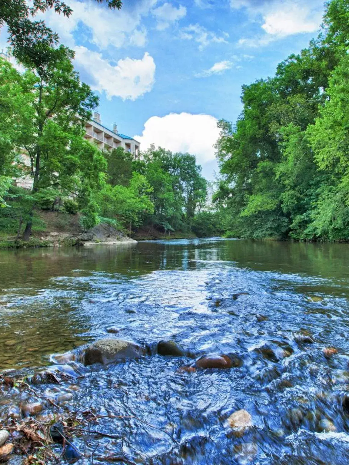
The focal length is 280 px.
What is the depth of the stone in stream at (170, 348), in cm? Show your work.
Edges: (156, 351), (184, 352)
Real span ≈ 30.9 cm
Span in the image = √((184 - 156)² + (352 - 351)²) = 28 px
Distance from the camera = focal length · real span / span in the image = 280 · 30.9 / 28 = 309.0 cm
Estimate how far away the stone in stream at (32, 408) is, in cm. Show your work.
Edges: (19, 407), (43, 407)
Real span ≈ 17.3 cm
Span in the image = 43 - 19 = 24 px
Distance from the camera = focal length · real span / span in the image = 280 · 17.3 / 24 = 201.8 cm
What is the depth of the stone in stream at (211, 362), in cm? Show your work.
Edges: (195, 362), (231, 361)
Real span ≈ 36.4 cm
Span in the image = √((231 - 195)² + (362 - 361)²) = 36 px
Distance from the camera = focal length · real span / span in the image = 280 · 36.4 / 36 = 283.1 cm
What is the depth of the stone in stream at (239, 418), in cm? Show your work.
Edges: (227, 419), (252, 419)
Real span ≈ 18.1 cm
Span in the image = 252 - 227 = 25 px
Distance from the camera = focal length · real span / span in the image = 280 · 18.1 / 25 = 202.7 cm
